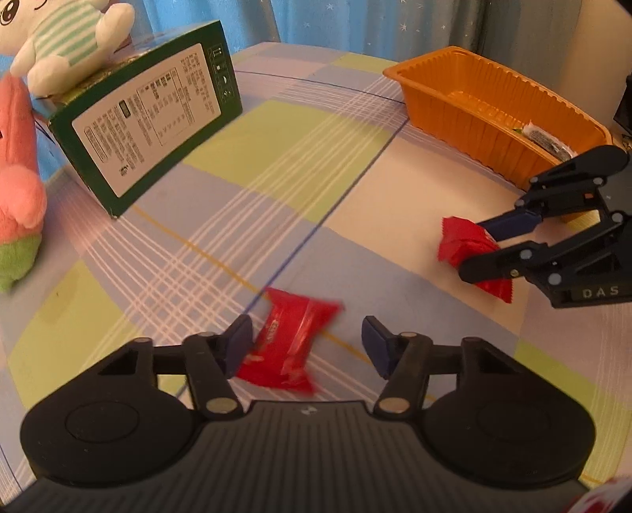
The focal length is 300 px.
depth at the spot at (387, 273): 7.9 in
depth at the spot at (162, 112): 9.4 in
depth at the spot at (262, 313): 7.4 in
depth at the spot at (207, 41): 9.3 in
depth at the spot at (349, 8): 24.3 in
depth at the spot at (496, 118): 12.4 in
